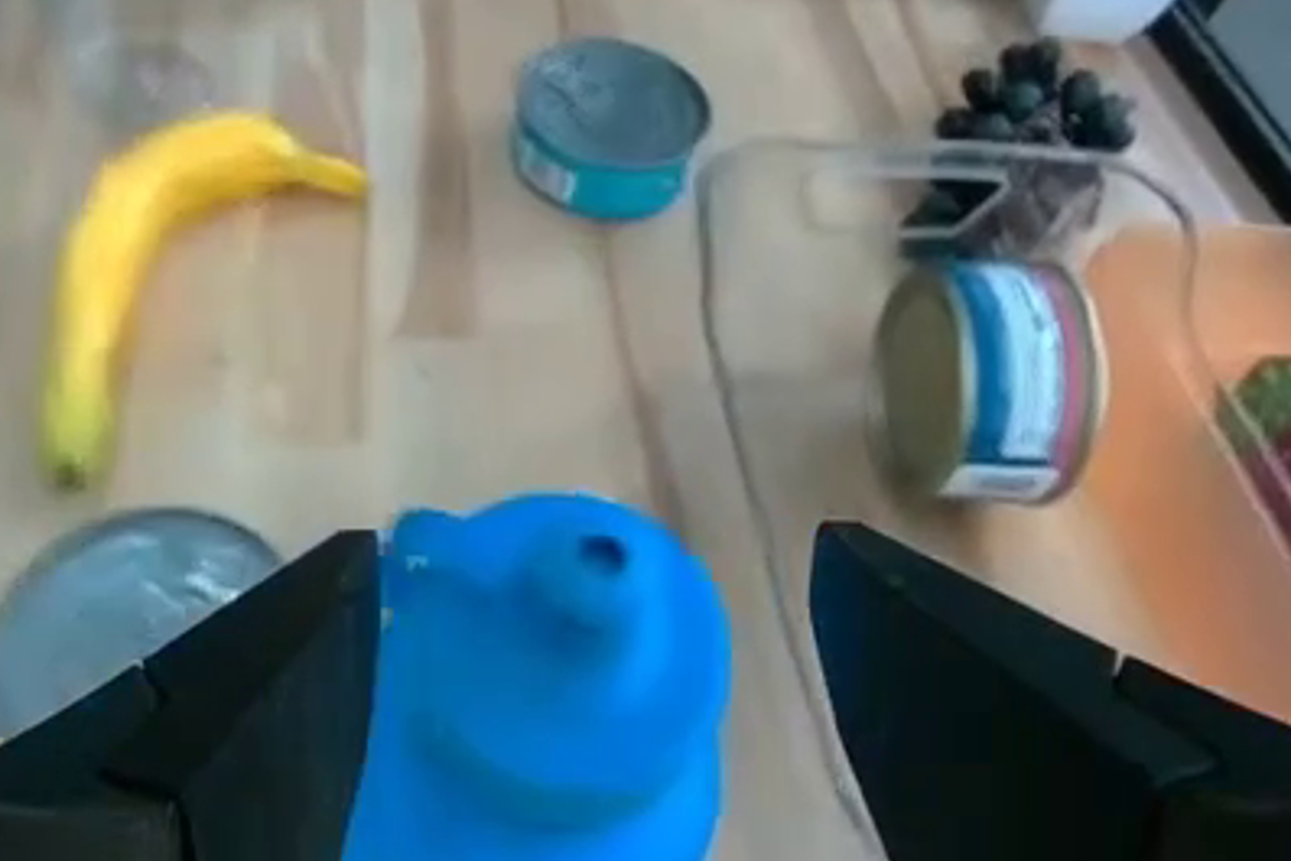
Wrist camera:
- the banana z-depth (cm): 41
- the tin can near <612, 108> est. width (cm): 8
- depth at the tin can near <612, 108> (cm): 45
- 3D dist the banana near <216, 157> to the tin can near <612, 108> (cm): 17
